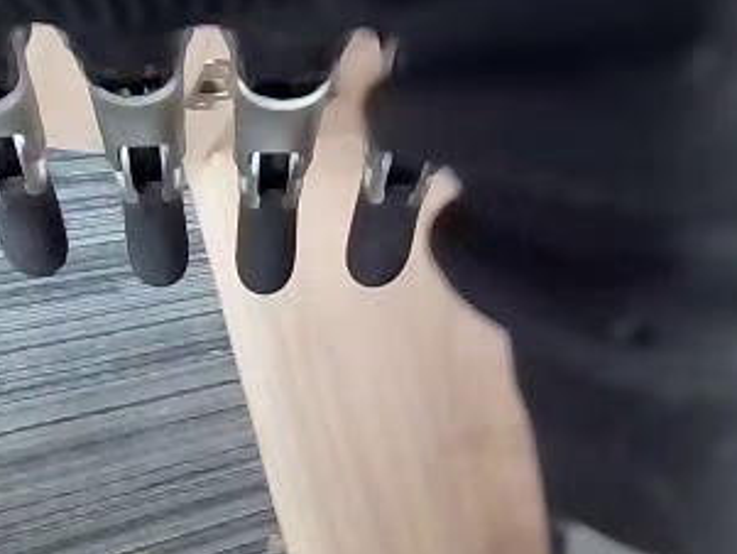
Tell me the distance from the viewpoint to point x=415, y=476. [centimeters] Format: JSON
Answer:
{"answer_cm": 62.6}
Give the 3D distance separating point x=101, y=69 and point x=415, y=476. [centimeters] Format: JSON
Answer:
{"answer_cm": 55.3}
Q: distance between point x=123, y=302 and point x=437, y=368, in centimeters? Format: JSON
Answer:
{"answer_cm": 27.7}
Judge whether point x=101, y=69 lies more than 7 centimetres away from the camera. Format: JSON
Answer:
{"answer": true}
